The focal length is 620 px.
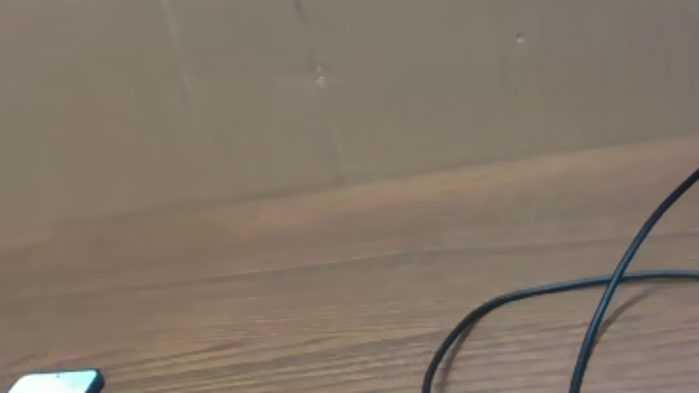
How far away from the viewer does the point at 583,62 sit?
56.0 centimetres

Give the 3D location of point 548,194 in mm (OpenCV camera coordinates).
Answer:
(166, -2, 531)

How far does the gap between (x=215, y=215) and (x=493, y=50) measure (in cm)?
32.9

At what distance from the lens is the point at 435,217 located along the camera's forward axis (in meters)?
0.544

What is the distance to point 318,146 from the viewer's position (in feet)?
2.125

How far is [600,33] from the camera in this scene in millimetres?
548

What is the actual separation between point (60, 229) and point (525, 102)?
556mm

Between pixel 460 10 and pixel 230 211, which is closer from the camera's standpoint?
pixel 460 10

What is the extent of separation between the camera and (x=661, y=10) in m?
0.531

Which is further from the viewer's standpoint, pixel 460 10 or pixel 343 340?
pixel 460 10

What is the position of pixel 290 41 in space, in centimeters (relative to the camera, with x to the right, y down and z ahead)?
(-5.9, -15.1, 60.7)

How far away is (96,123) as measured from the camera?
0.692 meters

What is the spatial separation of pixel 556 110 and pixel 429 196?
5.52 inches

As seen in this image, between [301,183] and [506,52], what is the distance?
24.5 cm

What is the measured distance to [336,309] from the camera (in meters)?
0.452

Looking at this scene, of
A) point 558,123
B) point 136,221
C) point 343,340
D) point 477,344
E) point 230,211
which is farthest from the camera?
point 136,221

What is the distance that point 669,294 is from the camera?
38.5 centimetres

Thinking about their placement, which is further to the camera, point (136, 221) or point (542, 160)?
point (136, 221)

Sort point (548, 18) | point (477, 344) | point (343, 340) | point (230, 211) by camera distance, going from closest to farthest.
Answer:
point (477, 344) → point (343, 340) → point (548, 18) → point (230, 211)

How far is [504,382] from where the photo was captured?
350 mm

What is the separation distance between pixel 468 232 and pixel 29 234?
0.556m

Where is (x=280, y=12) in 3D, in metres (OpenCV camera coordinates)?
(-0.067, -0.177, 0.598)

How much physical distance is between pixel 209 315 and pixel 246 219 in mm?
165
